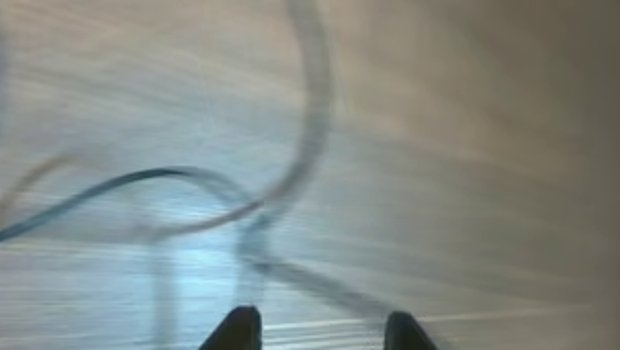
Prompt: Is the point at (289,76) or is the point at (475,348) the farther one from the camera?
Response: The point at (475,348).

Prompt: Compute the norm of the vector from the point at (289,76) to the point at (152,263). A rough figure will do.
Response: Around 13 centimeters.

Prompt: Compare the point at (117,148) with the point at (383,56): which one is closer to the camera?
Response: The point at (117,148).

